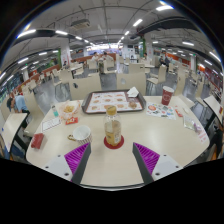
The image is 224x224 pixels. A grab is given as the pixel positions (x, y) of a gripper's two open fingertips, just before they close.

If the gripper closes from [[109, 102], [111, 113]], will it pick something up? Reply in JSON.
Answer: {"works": false, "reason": "finger_hits_object"}

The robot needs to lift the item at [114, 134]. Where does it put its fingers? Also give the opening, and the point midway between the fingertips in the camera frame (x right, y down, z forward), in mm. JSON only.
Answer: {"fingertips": [[99, 117], [124, 115]], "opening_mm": 77, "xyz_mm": [-1, 14, 271]}

